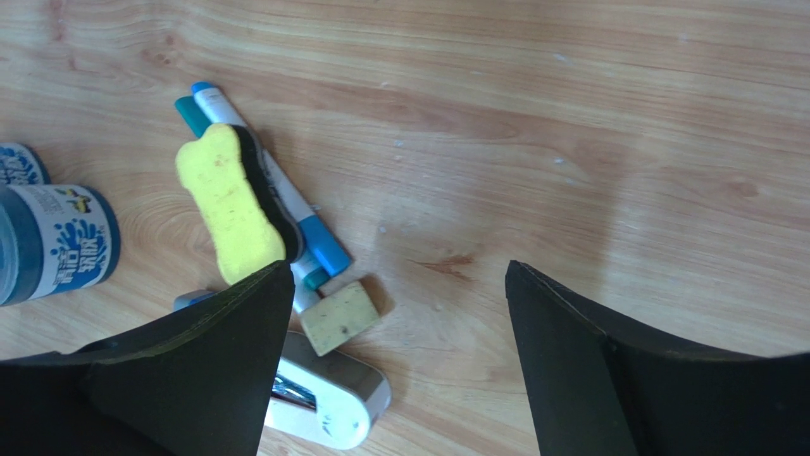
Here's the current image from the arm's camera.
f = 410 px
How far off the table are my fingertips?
4.0 cm
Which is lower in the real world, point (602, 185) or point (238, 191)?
Point (602, 185)
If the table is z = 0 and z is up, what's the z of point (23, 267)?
5.0 cm
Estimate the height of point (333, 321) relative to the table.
2.0 cm
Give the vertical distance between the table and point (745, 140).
0.0 cm
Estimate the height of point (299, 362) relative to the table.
2.4 cm
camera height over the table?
17.8 cm
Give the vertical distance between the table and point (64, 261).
3.2 cm
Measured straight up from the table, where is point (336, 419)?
2.7 cm
